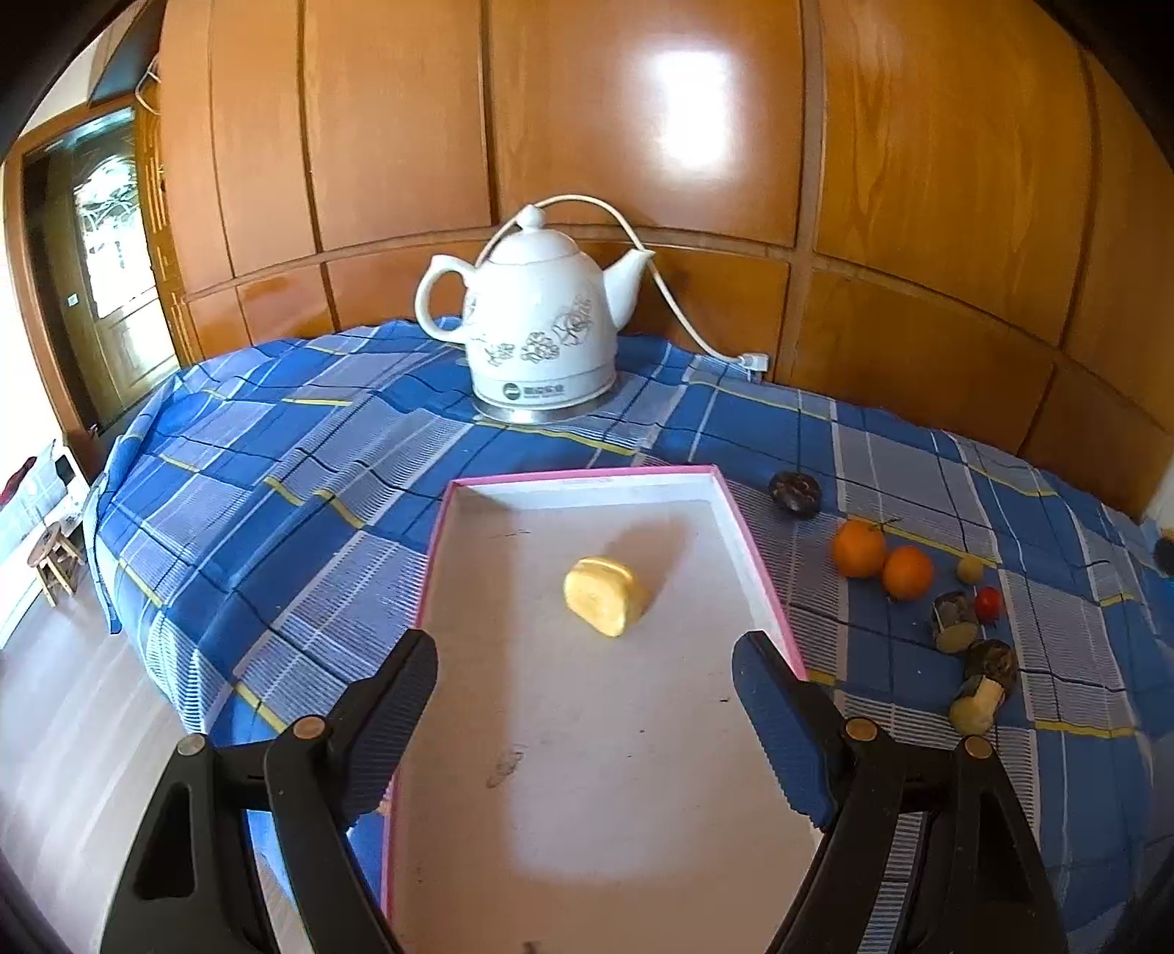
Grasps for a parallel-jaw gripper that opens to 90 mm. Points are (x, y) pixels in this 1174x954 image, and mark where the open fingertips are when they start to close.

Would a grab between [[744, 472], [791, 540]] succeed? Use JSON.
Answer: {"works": false, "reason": "slips"}

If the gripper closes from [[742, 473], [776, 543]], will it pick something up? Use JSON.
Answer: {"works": false, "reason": "misses"}

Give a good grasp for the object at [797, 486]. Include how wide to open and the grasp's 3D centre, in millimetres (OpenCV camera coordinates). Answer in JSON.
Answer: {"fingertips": [[755, 485], [831, 514]], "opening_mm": 65, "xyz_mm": [161, -10, 321]}

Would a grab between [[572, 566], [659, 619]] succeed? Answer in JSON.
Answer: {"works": true}

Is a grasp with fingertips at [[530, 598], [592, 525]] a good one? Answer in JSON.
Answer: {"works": false, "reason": "misses"}

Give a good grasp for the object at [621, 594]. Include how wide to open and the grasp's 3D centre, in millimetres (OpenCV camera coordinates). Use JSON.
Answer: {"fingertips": [[561, 643], [629, 560]], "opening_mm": 71, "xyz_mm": [8, 50, 255]}

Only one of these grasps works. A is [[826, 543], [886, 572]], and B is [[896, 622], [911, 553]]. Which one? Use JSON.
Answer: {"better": "B", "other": "finger_hits_object"}

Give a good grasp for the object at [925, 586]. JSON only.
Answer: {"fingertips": [[830, 534], [926, 600]]}

